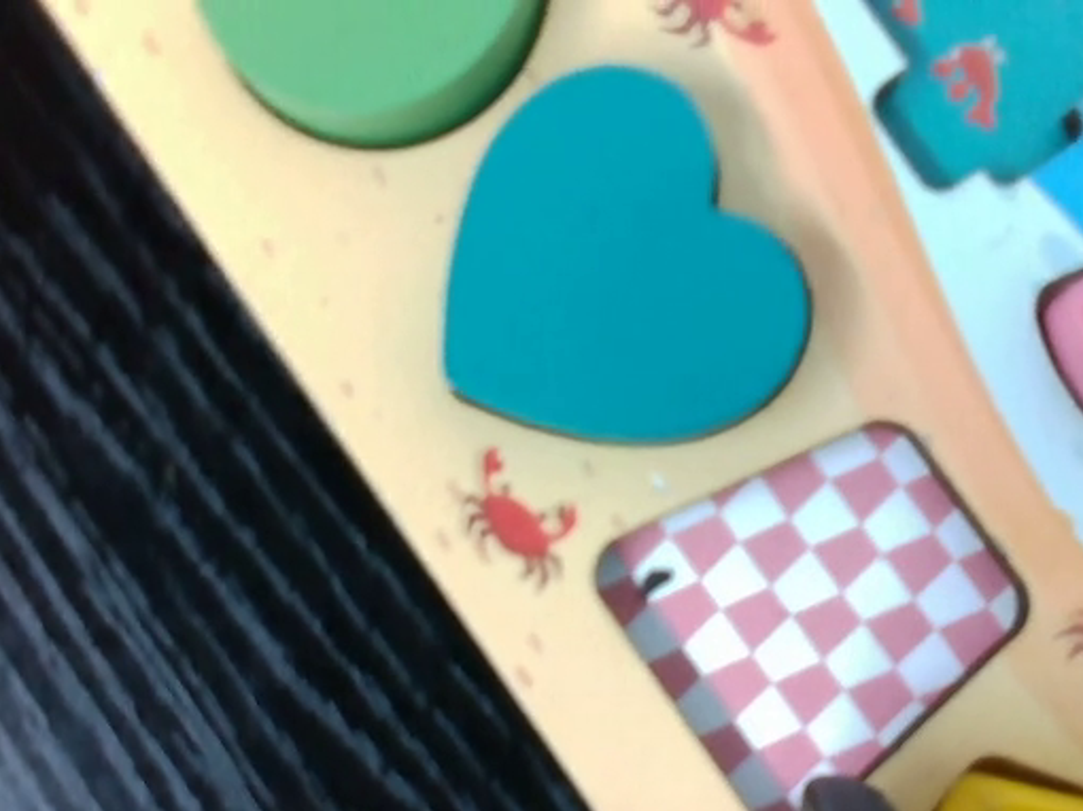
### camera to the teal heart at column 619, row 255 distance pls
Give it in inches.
5.1 in.

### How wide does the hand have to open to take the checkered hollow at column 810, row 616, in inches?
1.4 in.

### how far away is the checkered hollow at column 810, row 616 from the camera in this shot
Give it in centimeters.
13.1 cm.

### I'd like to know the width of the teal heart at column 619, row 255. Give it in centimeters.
3.4 cm.

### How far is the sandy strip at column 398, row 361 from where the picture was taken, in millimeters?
134 mm.

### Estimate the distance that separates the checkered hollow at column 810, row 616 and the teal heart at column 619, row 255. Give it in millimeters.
42 mm.

